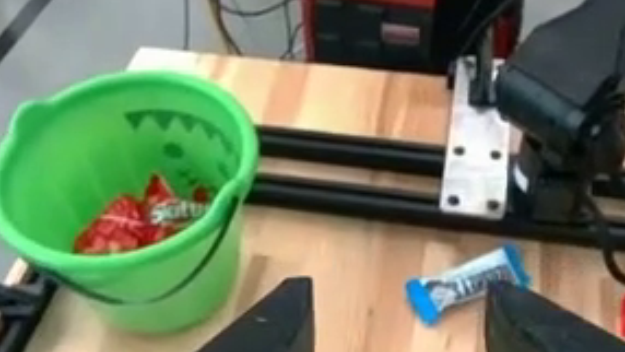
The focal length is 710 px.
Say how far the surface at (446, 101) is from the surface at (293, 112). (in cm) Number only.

14

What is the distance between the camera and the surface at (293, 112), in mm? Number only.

661

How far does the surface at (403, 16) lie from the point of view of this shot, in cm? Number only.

168

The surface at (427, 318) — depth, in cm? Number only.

50

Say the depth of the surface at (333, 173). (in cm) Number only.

60

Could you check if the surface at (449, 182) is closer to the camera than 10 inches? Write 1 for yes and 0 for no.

0

